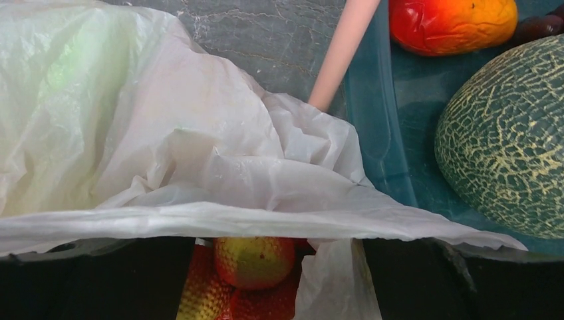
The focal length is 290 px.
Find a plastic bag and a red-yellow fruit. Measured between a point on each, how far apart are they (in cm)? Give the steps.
Plastic bag: pixel (153, 148), depth: about 13.8 cm
Red-yellow fruit: pixel (255, 259), depth: about 11.7 cm
Offset across the image: about 6.9 cm
Depth offset = 13.8 - 11.7 = 2.1 cm
Total distance = sqrt(offset across the image^2 + depth offset^2) = sqrt(6.9^2 + 2.1^2) = 7.2 cm
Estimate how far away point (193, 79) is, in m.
0.151
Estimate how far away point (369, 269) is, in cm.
11.5
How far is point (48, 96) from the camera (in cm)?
15.0
